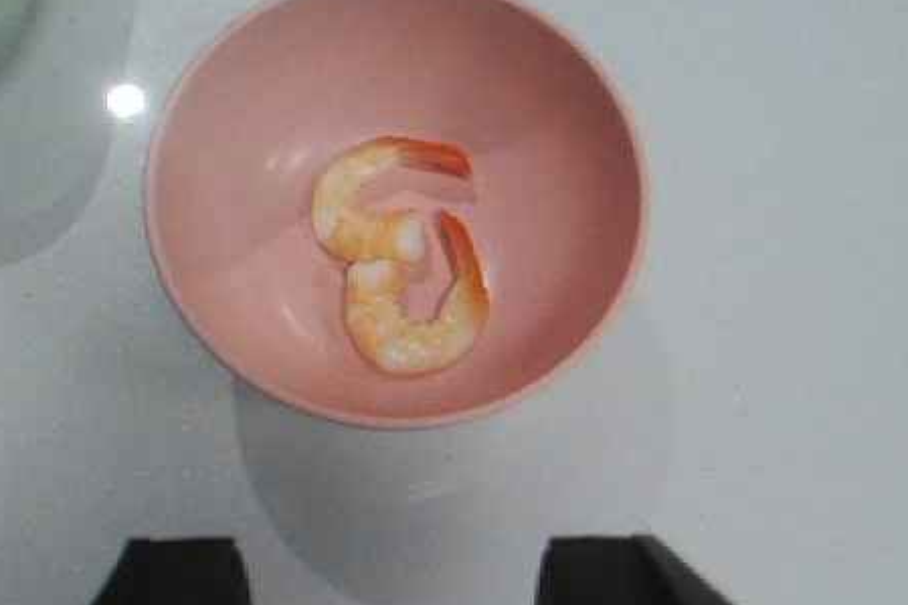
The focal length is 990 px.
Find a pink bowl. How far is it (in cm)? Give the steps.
Location: (346, 59)
Edge pixels: (227, 29), (563, 365)
Apparent size = √((563 − 227)² + (365 − 29)²) = 475 px
Real size ≈ 13.2 cm
Distance = focal length × real size ÷ apparent size = 990 × 13.2 ÷ 475 = 27.5 cm
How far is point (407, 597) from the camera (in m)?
0.29
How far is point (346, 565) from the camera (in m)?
0.30
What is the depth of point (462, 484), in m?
0.30
